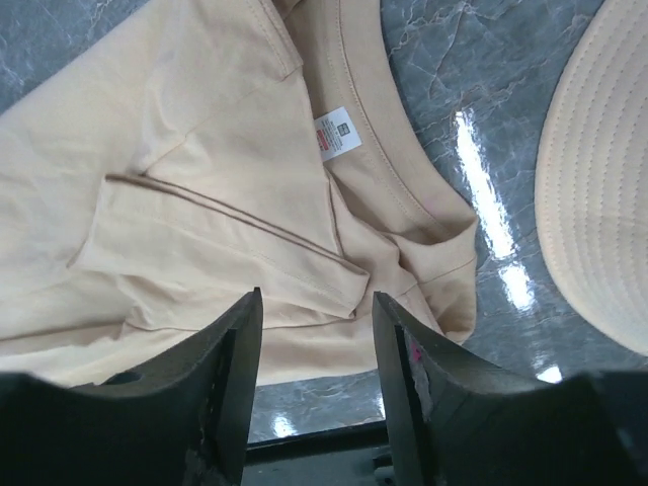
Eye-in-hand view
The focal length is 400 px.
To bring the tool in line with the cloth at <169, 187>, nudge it left.
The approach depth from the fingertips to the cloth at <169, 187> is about 11.2 centimetres.
